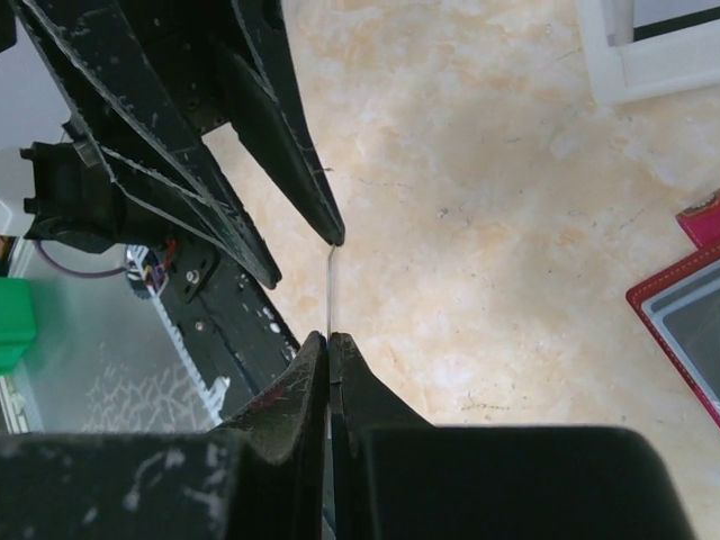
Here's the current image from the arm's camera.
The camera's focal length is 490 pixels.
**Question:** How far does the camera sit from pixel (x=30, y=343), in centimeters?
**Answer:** 73.2 cm

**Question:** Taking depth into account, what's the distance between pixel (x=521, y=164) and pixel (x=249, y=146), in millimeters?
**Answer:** 183 mm

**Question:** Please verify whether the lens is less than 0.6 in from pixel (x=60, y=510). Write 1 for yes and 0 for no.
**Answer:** 0

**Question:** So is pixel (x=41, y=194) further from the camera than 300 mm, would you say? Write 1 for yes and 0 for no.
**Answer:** 1

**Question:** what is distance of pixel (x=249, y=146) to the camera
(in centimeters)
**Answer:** 20.0 cm

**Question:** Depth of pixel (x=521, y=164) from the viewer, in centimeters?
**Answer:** 30.9 cm

